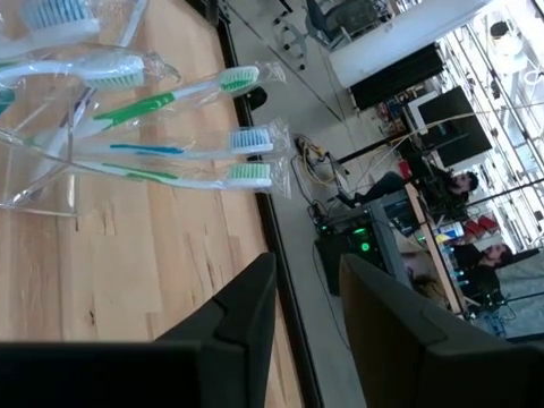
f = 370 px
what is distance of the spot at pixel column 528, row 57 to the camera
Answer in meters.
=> Around 3.74 m.
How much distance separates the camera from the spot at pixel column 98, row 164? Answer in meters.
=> 0.29 m, roughly.
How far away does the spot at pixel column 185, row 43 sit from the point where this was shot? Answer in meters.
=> Depth: 0.58 m.
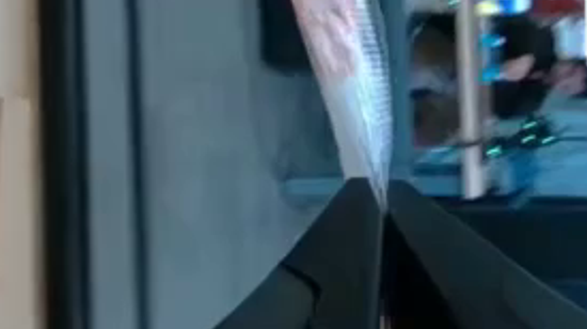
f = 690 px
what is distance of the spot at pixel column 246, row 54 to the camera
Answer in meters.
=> Around 2.71 m.
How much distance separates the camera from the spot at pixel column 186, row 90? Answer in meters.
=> 2.27 m, roughly.
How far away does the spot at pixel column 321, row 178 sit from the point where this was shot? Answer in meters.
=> Depth: 3.28 m.
